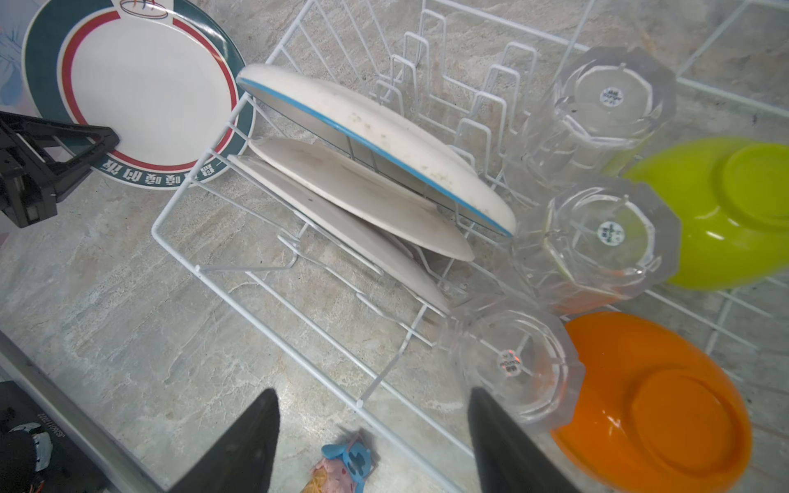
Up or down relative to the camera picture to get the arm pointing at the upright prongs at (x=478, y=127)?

Up.

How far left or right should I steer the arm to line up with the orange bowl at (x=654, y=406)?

That's 6.4 inches right.

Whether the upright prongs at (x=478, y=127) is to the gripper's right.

Yes.

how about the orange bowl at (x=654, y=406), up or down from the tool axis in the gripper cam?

The answer is down.

